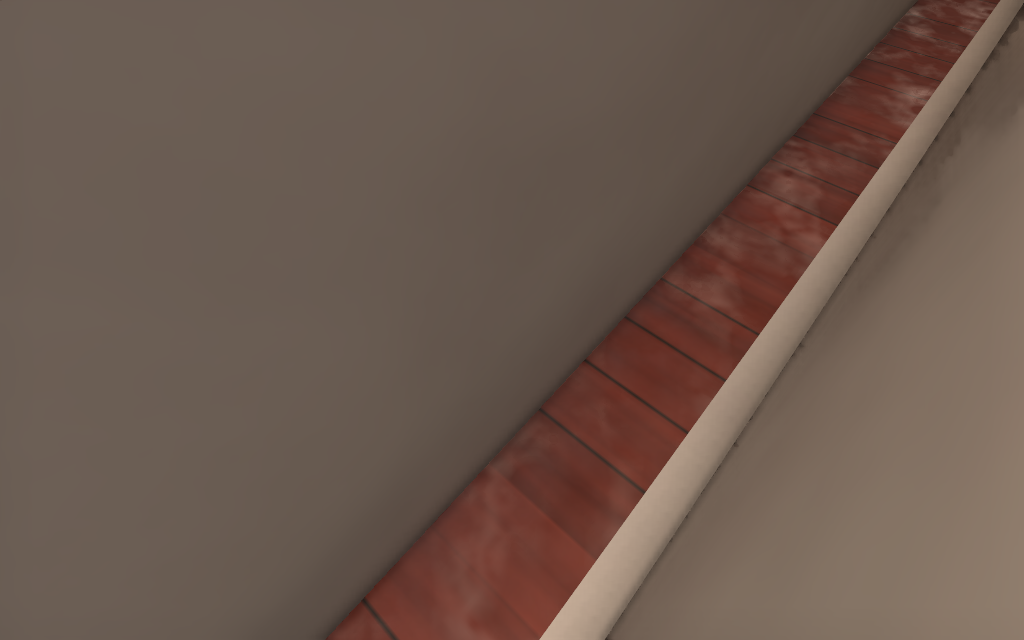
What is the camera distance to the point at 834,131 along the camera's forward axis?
586mm

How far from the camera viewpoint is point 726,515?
199 mm

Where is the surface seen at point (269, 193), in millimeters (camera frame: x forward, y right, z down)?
(108, -55, -29)

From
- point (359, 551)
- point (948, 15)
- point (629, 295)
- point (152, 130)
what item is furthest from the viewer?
point (948, 15)

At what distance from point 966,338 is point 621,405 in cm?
29.9

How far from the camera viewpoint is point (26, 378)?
91 millimetres

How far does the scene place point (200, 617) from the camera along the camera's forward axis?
0.181 metres

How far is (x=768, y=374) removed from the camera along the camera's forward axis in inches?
15.67

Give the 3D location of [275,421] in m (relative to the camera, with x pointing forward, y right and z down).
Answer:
(0.152, -0.075, 0.032)

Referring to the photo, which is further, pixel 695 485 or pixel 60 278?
pixel 695 485

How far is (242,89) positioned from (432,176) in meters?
0.060

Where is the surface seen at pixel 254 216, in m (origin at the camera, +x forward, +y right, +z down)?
(0.108, -0.058, -0.023)

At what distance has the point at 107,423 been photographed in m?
0.109

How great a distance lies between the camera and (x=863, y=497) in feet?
0.290

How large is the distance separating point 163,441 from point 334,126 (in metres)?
0.091

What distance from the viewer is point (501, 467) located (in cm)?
35.9

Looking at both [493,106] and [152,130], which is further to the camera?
[493,106]

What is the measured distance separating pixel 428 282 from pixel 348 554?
0.170m

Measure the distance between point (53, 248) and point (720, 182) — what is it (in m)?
0.454

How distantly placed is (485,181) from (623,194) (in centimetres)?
12.9

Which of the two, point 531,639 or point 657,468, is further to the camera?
point 657,468

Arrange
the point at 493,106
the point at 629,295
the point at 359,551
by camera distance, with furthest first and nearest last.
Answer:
1. the point at 629,295
2. the point at 359,551
3. the point at 493,106

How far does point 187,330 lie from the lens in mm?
111
